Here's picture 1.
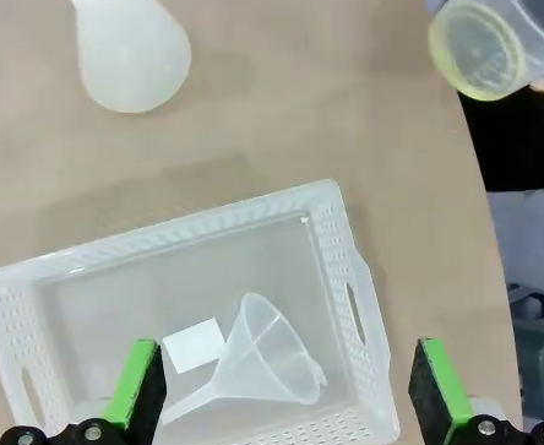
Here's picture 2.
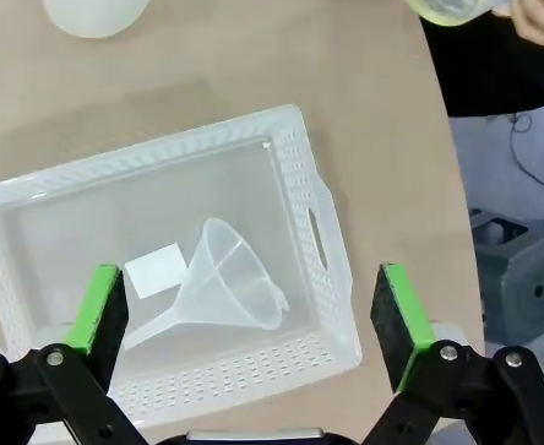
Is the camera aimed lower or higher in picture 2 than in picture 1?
lower
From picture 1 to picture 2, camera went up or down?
down
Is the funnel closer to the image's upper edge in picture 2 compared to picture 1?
yes
